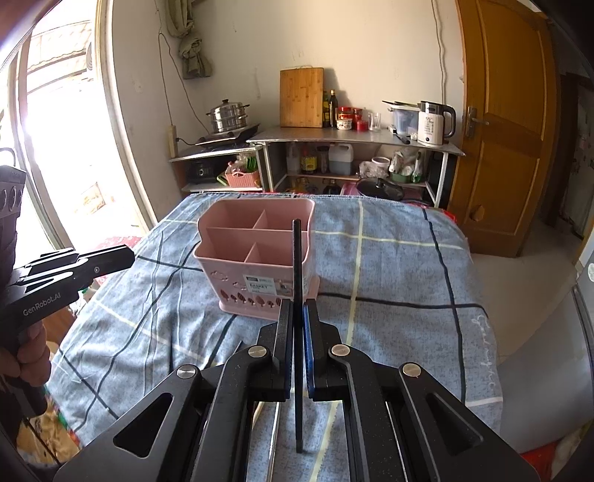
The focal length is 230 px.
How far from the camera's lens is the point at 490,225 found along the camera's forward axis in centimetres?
113.5

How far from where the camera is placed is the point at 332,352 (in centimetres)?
7.9

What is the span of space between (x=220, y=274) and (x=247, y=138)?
1.338 meters

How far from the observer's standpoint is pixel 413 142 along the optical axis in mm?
984

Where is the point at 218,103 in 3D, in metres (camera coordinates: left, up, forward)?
(0.617, 1.162, 1.480)

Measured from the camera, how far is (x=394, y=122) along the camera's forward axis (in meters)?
1.145

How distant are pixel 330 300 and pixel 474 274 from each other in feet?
0.912

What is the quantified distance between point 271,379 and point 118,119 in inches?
63.05

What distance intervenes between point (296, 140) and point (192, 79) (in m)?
1.117

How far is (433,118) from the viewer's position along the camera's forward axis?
831mm

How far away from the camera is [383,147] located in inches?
55.00

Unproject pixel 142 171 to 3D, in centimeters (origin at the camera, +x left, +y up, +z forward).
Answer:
(99.5, 50.6, 118.4)

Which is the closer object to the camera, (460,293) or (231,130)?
(460,293)

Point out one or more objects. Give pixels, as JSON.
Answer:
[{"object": "black chopstick", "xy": [297, 260]}]

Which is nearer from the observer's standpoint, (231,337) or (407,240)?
(231,337)

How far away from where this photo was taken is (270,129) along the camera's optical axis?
142.5 centimetres

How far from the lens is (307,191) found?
166.7 centimetres

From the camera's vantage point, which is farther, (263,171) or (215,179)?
(215,179)
